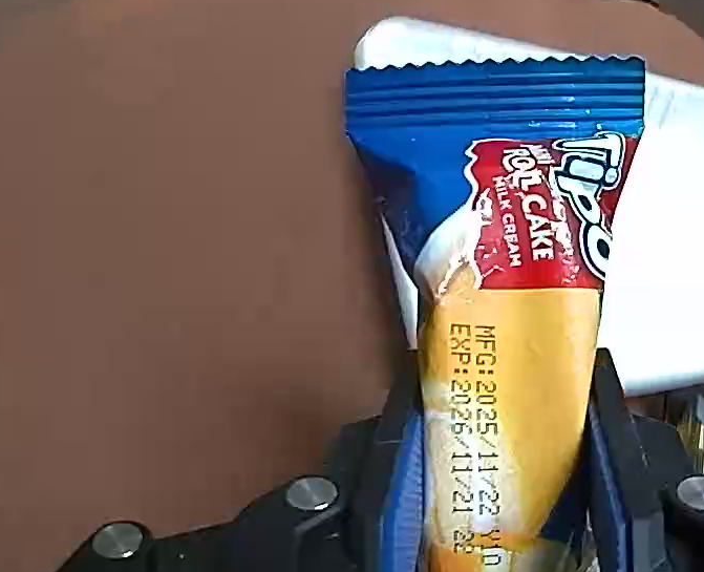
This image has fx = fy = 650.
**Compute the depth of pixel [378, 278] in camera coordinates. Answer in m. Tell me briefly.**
The camera sees pixel [378, 278] at a depth of 0.300 meters.

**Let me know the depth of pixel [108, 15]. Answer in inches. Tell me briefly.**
Relative to the camera, pixel [108, 15] sits at a depth of 13.3 inches.

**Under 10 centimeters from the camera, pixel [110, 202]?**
no

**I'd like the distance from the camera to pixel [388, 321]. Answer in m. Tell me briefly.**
The z-distance from the camera to pixel [388, 321] is 0.290 meters.

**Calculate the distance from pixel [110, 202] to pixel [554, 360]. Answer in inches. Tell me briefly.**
The estimated distance from pixel [554, 360] to pixel [110, 202] is 9.4 inches.

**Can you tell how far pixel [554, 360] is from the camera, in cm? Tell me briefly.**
Relative to the camera, pixel [554, 360] sits at a depth of 9.8 centimeters.

